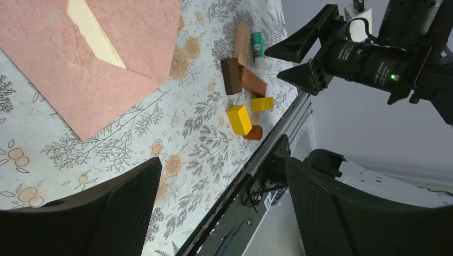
forward reach from the gripper tips to the glue stick - 14 in
tool tip to the salmon-pink envelope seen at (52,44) along axis - 4 in
the glue stick offset from gripper (L/R) - 2 in to the right
the salmon-pink envelope left/right from fingers - 6 in to the left
